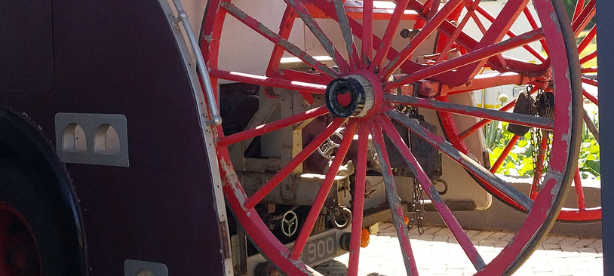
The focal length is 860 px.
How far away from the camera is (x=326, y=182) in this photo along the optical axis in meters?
3.95

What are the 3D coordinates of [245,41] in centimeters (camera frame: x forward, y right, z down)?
(492, -35, -55)

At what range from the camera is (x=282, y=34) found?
4631 mm

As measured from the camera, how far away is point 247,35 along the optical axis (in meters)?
4.93

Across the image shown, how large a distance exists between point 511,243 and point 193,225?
1.37m

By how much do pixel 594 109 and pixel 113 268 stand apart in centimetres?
658

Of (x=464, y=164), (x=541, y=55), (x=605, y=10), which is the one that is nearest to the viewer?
(x=605, y=10)

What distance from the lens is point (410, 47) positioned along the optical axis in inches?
147

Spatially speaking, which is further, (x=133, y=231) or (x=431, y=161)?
(x=431, y=161)

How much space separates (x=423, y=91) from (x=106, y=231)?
5.32ft

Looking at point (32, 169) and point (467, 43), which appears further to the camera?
point (467, 43)

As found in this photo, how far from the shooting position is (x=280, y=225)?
15.3ft

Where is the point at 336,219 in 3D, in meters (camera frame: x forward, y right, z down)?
(4.72, 0.16, 0.44)

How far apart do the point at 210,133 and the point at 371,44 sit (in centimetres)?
82

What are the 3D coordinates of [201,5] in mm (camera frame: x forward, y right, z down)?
(4562, -556, -701)

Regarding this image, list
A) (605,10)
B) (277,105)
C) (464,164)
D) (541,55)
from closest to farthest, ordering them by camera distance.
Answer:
(605,10)
(464,164)
(277,105)
(541,55)

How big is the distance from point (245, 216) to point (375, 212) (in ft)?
3.76

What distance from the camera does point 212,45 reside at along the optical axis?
13.4 feet

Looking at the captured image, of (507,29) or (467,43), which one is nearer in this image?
(507,29)

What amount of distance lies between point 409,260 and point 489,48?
0.97 metres

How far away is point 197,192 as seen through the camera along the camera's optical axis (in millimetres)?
3763

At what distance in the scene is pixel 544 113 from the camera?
4757mm

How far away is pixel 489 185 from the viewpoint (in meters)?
4.73
